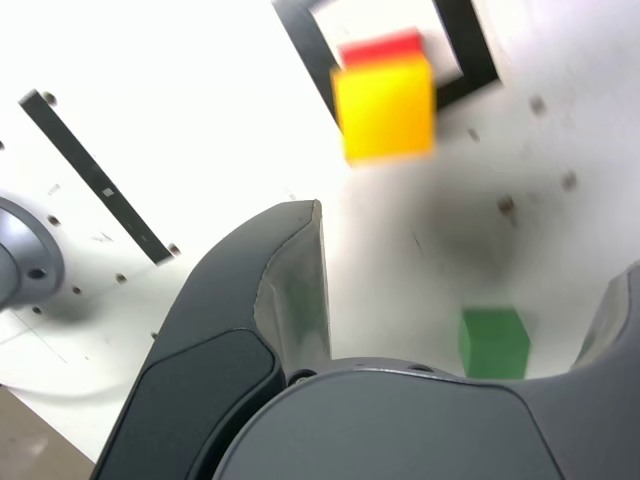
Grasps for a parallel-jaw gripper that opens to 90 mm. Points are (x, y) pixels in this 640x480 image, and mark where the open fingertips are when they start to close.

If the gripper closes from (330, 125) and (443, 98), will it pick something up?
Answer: Yes

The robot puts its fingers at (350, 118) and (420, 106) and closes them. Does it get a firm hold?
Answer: No

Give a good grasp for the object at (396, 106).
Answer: [[322, 113], [449, 93]]

